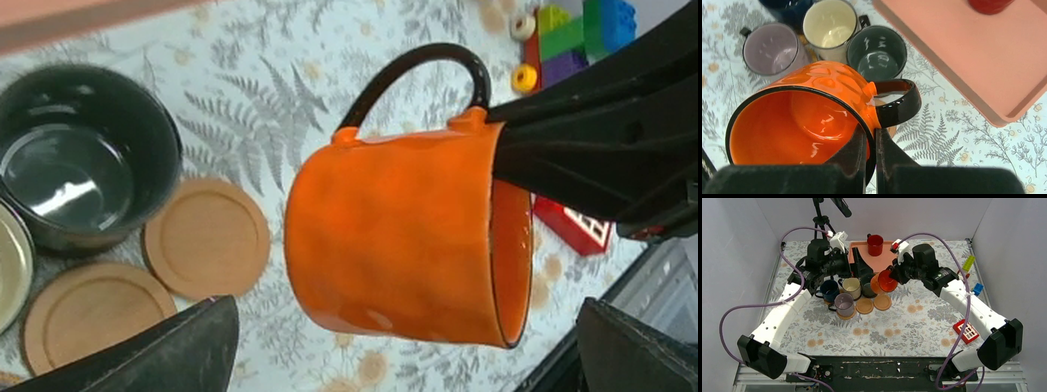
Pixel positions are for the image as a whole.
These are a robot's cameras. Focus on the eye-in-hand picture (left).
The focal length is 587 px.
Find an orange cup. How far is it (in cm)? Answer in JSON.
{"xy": [403, 236], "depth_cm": 20.5}
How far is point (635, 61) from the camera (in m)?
0.207
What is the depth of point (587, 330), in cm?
14.3
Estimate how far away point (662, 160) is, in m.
0.217
